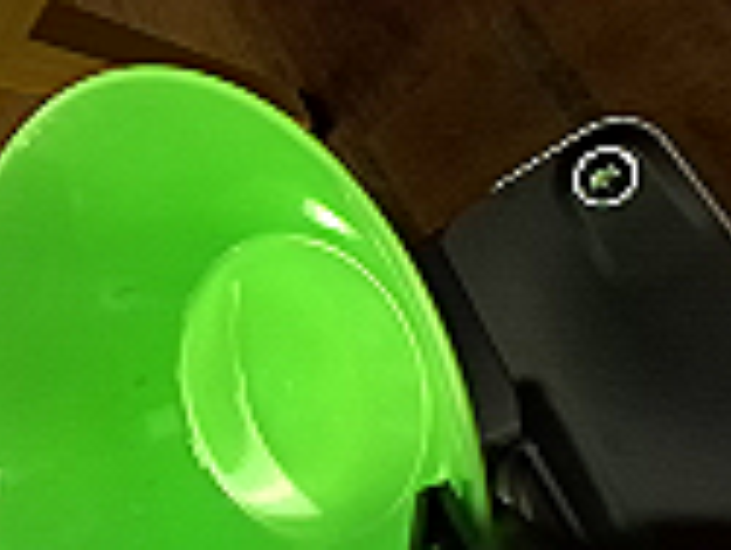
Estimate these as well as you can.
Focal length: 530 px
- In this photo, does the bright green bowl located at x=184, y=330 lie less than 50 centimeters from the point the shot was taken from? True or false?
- True
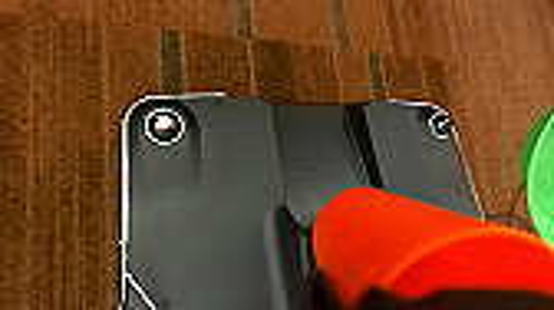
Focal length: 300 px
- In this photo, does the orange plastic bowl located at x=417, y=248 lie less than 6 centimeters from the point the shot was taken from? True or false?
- False
